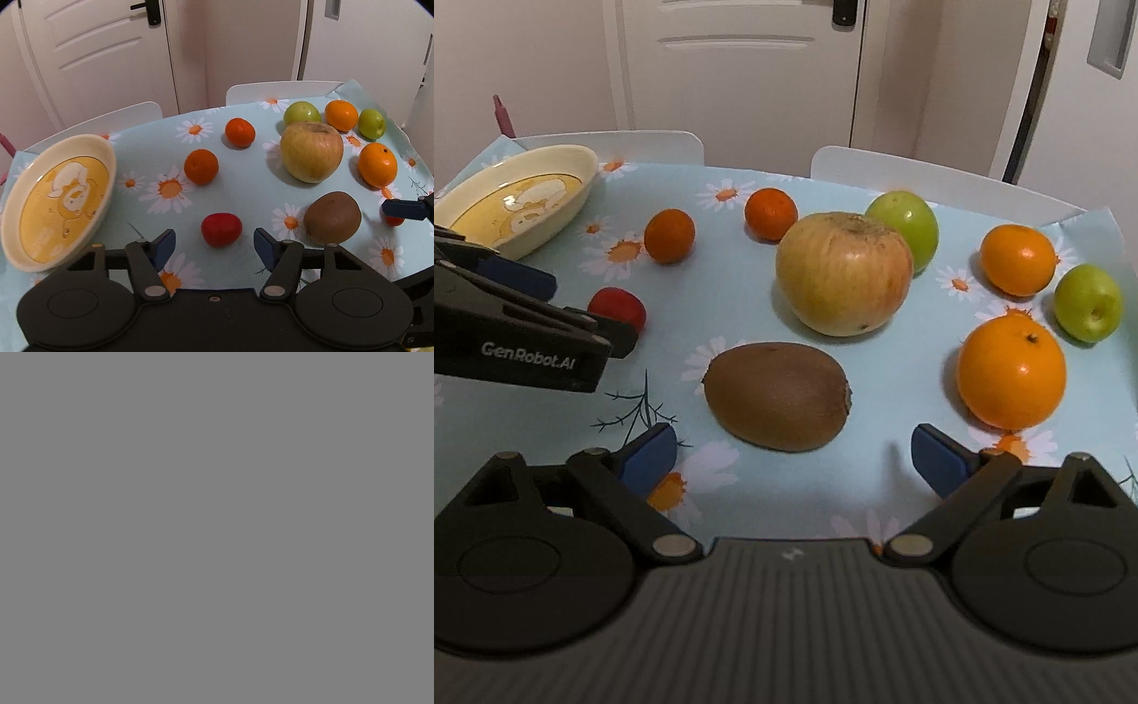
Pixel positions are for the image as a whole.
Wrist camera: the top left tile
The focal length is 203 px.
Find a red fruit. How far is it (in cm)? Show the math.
Pixel: (221, 229)
Edges: (202, 235), (241, 222)
Size in pixels = √((241 − 202)² + (235 − 222)²) = 41 px
Real size ≈ 3.6 cm
Depth = focal length × real size / size in pixels = 203 × 3.6 / 41 = 17.8 cm
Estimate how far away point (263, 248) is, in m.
0.121
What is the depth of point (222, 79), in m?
0.850
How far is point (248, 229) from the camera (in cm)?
18.8
